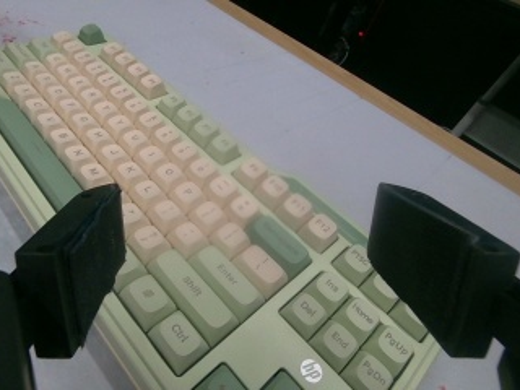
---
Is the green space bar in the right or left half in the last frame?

Left.

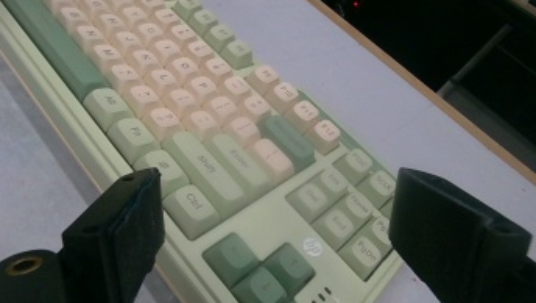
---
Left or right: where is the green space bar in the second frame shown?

Left.

